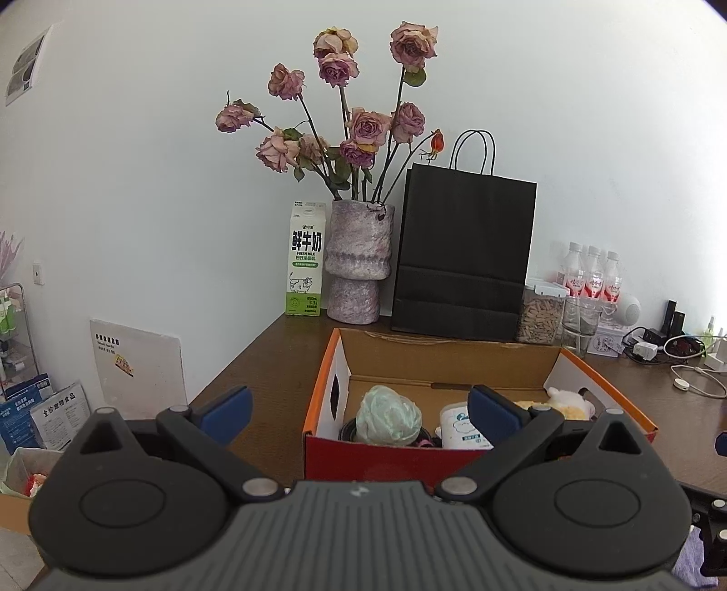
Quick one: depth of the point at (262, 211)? 75.3 centimeters
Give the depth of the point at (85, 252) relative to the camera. 84.1 centimeters
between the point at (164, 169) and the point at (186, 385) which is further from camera the point at (186, 385)
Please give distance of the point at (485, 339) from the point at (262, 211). 57.0 centimeters
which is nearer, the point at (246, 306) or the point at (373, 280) the point at (373, 280)
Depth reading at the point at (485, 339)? 65.2 centimeters
